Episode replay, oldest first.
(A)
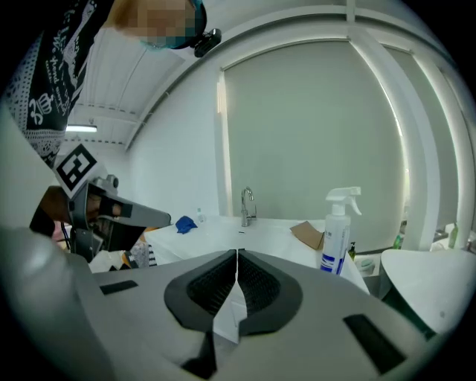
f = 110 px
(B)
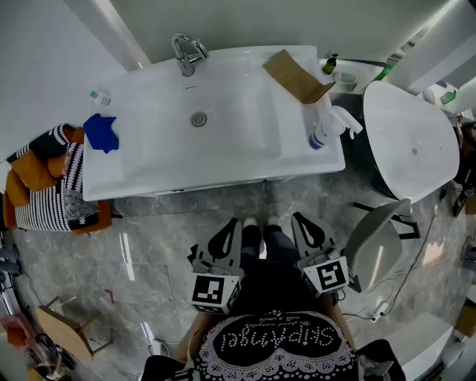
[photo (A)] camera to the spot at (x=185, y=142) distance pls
108.1cm

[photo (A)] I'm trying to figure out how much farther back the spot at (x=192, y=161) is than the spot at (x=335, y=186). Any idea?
38.8cm

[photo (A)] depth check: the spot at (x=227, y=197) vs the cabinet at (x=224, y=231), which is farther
the spot at (x=227, y=197)

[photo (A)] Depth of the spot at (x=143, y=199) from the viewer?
186.2cm

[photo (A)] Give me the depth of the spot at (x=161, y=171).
136.9cm

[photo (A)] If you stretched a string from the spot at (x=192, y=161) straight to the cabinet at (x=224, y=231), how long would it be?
74.7cm

